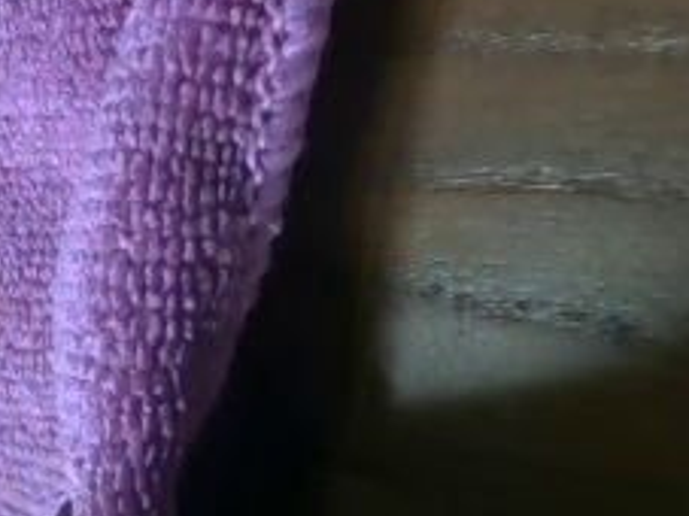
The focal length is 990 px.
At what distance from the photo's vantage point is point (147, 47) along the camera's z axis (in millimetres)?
84

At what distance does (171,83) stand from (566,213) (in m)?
0.033

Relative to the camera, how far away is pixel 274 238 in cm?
8.5

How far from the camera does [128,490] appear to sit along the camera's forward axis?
8.4 centimetres

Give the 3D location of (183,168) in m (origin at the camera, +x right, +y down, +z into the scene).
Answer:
(-0.014, -0.008, 0.083)

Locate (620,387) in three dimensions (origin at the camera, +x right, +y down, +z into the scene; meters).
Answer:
(0.017, 0.008, 0.070)

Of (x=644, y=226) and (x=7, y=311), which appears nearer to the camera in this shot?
(x=644, y=226)

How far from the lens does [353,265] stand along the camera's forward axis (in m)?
0.080

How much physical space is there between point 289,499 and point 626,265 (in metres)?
0.036

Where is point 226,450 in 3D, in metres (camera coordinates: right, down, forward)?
(-0.011, 0.018, 0.092)

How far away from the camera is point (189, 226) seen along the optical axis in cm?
8.3

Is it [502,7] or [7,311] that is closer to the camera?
[502,7]

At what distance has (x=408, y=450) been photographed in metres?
0.080

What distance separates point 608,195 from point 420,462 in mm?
25

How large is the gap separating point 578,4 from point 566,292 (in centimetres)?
1.9

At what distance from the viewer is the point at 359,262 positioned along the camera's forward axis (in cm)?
8.0

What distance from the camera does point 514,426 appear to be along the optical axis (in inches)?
2.95

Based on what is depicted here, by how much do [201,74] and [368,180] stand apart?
17 mm

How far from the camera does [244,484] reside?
91mm

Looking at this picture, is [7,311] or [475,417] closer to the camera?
[475,417]

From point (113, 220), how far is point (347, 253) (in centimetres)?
2.1
